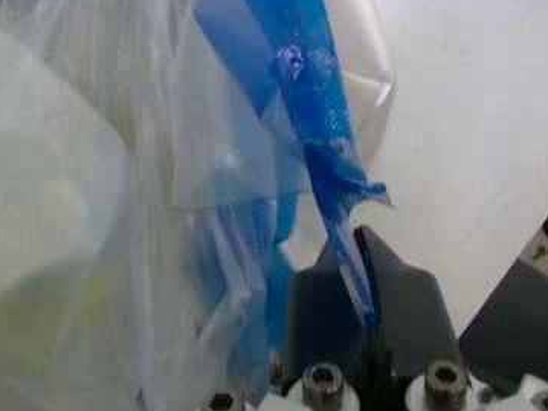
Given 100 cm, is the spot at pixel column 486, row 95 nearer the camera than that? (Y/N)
Y

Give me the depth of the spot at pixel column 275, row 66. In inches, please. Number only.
5.0

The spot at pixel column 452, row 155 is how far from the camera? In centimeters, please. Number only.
45.6

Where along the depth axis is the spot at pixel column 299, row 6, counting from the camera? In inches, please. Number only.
4.9

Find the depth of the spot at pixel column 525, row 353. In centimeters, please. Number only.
106.8

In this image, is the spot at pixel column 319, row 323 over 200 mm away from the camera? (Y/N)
N

